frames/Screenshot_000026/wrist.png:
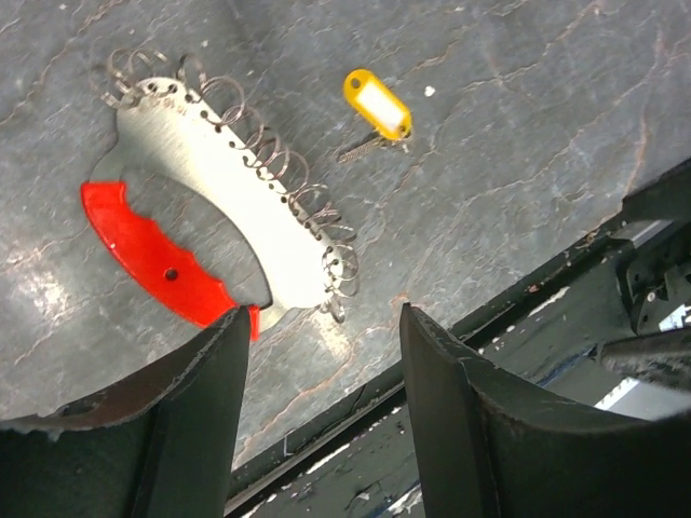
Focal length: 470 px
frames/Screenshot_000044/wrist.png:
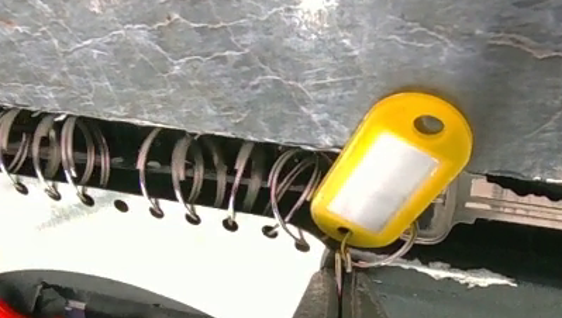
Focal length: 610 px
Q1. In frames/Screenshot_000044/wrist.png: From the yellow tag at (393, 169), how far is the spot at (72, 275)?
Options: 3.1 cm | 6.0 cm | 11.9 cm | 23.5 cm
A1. 11.9 cm

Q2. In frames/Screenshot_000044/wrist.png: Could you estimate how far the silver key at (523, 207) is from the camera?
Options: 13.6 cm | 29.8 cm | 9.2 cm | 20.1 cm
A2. 13.6 cm

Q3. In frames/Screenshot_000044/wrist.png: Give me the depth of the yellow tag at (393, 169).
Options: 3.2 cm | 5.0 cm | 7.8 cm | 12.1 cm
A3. 12.1 cm

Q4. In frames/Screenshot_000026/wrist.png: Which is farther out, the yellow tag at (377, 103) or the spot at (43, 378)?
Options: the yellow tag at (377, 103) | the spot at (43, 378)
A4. the yellow tag at (377, 103)

